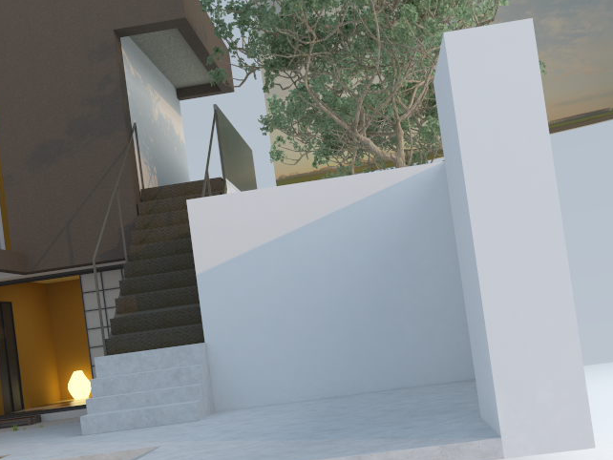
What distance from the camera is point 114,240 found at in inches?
439

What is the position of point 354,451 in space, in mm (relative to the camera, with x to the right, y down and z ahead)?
(273, 1254, 4682)

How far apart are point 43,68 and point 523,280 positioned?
28.5ft

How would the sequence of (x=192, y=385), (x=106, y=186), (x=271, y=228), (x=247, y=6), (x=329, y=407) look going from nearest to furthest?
(x=329, y=407)
(x=192, y=385)
(x=271, y=228)
(x=247, y=6)
(x=106, y=186)

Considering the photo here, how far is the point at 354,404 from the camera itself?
749cm

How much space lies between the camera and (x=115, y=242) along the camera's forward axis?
11147 millimetres

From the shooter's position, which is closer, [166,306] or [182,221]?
[166,306]

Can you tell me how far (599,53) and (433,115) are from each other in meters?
6.12

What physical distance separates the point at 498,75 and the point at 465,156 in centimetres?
48

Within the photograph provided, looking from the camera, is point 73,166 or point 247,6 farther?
point 73,166

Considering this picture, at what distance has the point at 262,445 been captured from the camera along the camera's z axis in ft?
18.1

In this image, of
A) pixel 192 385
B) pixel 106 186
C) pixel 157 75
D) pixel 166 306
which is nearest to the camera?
pixel 192 385

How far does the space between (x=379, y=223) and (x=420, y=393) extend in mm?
1913

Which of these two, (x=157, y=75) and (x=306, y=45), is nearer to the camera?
(x=306, y=45)

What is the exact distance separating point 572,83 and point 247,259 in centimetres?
1468

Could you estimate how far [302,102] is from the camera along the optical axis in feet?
40.0

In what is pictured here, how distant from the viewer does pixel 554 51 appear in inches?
838

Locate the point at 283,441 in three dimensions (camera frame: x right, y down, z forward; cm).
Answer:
(-16, 142, 556)

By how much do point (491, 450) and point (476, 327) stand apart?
80 cm

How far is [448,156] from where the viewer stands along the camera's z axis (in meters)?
5.37

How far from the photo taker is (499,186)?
4.63 m

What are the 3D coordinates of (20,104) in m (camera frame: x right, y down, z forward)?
(-3.82, -1.67, 11.46)

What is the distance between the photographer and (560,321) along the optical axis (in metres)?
4.52
